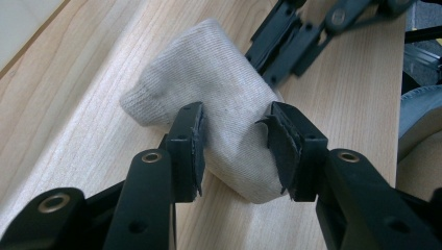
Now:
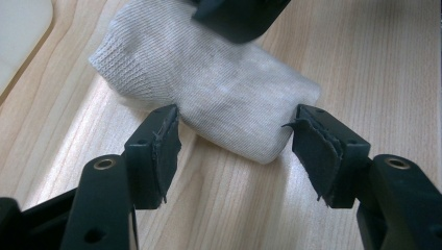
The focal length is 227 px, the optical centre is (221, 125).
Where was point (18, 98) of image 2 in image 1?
[38, 52]
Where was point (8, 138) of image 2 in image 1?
[28, 88]
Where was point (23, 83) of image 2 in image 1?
[44, 40]
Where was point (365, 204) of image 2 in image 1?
on the gripper
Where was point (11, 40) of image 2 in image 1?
out of view
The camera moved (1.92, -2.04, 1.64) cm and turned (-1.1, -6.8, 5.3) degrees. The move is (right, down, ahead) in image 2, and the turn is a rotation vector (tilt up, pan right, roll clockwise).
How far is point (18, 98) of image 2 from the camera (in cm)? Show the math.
In image 1: (38, 52)
Lens distortion: small
With the camera's turn undone = (38, 52) rotated by (1.1, 6.8, -5.3) degrees = (72, 68)
Shift in x = 72 - 18 = 54 px
Pixels from centre = 72 - 221 = -149 px
Depth = (focal length · move right - pixels from centre · move ahead) / shift = (227 · 1.92 - (-149) · 1.64) / 54 = (435.84 - (-244.36)) / 54 = 680.2 / 54 = 12.6 cm
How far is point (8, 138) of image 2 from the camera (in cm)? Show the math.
In image 1: (28, 88)
Lens distortion: small
With the camera's turn undone = (28, 88) rotated by (1.1, 6.8, -5.3) degrees = (67, 102)
Shift in x = 67 - 8 = 59 px
Pixels from centre = 67 - 221 = -154 px
Depth = (focal length · move right - pixels from centre · move ahead) / shift = (227 · 1.92 - (-154) · 1.64) / 59 = (435.84 - (-252.56)) / 59 = 688.4 / 59 = 11.7 cm
